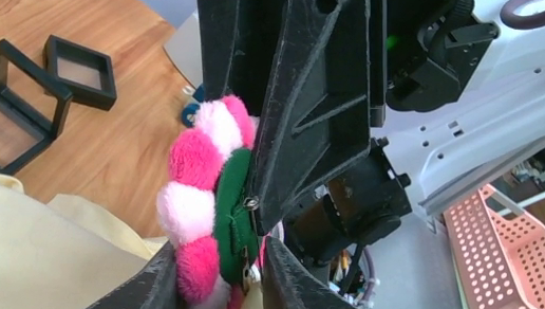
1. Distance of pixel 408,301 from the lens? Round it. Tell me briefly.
The camera sees pixel 408,301 at a depth of 62 centimetres.
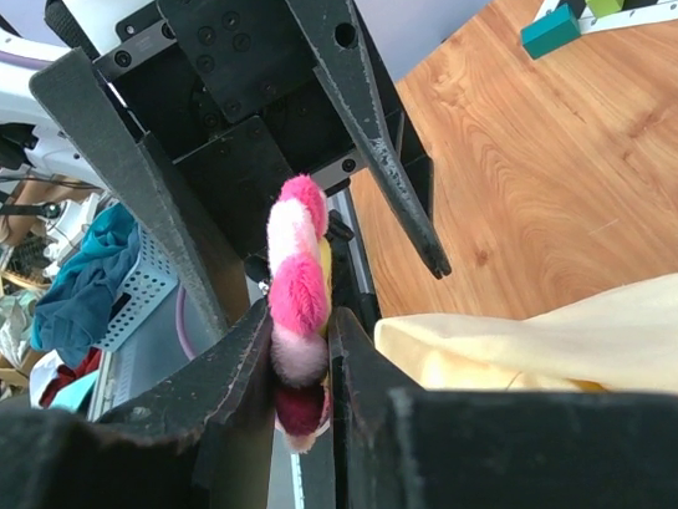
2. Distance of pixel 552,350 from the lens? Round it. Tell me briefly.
The camera sees pixel 552,350 at a depth of 26 centimetres.
